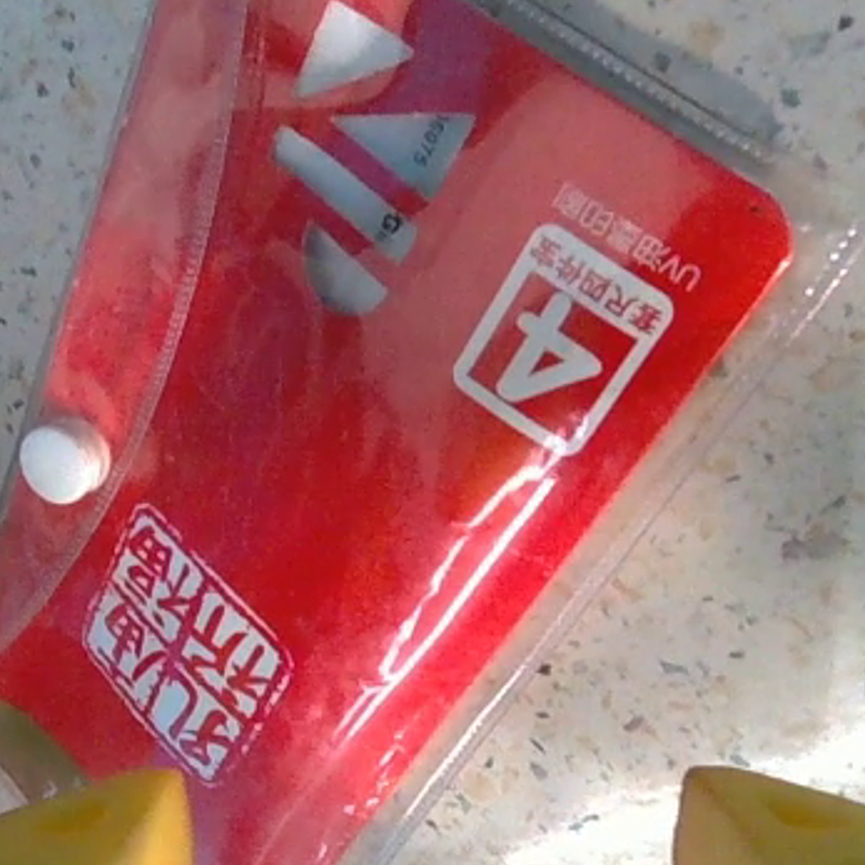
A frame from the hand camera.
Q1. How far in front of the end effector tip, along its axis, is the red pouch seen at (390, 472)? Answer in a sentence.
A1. The forward offset of the red pouch seen at (390, 472) from the gripper's fingertips along the tool axis is 4.1 centimetres.

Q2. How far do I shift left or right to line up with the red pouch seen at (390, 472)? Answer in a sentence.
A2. For the fingers to line up with the red pouch seen at (390, 472), the hand should shift 0.5 centimetres left.

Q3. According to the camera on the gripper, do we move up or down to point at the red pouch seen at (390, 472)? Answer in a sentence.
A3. Seen from the hand camera, aiming at the red pouch seen at (390, 472) calls for a shift up.

